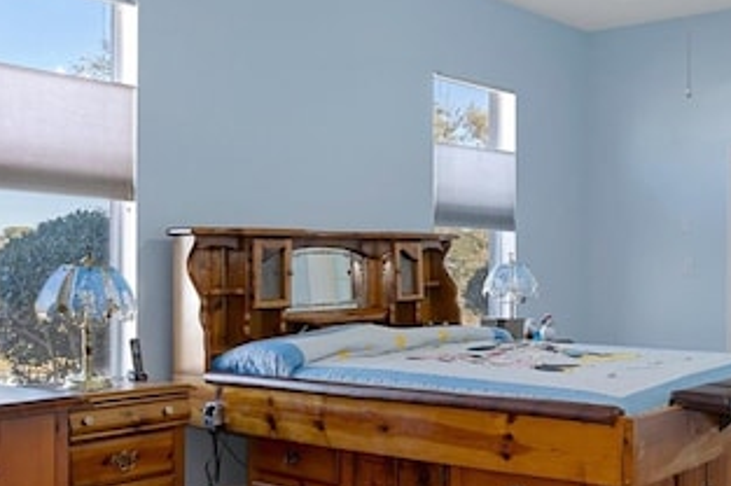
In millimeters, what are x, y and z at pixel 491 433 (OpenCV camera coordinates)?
(442, 669, 3399)

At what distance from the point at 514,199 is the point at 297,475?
2.95 m

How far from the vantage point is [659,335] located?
680 centimetres

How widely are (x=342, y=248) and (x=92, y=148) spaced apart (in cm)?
131

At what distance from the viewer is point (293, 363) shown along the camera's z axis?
165 inches

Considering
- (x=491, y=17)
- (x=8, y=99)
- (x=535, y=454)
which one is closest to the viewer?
(x=535, y=454)

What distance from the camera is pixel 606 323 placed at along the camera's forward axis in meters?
7.11

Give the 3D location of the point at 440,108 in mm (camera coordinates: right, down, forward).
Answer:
(475, -839, 6184)

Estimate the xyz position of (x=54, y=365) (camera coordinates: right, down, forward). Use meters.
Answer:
(-1.29, 0.52, 4.37)

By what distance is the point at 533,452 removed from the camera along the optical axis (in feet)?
10.8

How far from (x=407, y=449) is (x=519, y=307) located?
312 centimetres

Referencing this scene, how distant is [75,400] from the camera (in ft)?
8.80

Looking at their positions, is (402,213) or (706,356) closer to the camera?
(706,356)

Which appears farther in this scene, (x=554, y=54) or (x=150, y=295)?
(x=554, y=54)

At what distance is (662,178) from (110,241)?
3.96m

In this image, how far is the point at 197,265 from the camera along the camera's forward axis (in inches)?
176

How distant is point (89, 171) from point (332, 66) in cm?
152

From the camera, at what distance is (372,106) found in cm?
558

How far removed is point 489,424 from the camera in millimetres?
3407

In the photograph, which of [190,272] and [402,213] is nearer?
[190,272]

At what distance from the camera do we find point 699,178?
6609 mm

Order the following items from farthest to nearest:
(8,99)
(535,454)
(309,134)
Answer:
(309,134) > (8,99) > (535,454)

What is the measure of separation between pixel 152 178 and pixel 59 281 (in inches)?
33.7
